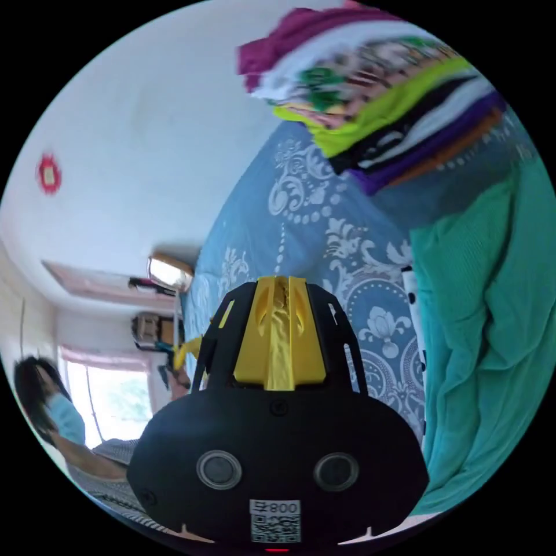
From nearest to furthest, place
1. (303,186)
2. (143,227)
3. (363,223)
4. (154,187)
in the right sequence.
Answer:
1. (363,223)
2. (303,186)
3. (154,187)
4. (143,227)

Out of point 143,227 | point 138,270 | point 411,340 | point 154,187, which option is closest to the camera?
point 411,340

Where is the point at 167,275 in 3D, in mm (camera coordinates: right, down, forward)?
(-1120, -68, 1373)

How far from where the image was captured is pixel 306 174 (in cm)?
36.9

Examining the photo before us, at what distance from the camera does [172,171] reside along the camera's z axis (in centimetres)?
60.7

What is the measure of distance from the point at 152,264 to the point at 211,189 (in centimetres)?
96.3

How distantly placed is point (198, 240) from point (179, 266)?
34.3 cm

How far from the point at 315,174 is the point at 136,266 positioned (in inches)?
71.25

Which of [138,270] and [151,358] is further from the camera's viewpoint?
[151,358]

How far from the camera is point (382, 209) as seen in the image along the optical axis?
216mm

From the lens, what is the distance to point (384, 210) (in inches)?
8.38

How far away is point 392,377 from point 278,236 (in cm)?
40.4

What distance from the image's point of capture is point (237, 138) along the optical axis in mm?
546

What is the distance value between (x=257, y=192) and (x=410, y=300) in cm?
60.8

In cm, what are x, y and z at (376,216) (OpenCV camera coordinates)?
(15.6, -10.7, 22.4)

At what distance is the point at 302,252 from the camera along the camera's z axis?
14.03 inches

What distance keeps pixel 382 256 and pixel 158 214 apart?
1204 millimetres

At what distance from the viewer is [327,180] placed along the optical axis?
1.025 feet

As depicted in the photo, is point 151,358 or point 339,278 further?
point 151,358

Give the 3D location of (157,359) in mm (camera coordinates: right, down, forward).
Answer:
(-3042, 1894, 3043)

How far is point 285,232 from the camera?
41.1 cm

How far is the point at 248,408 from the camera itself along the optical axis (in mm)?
44

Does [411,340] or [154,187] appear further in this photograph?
[154,187]
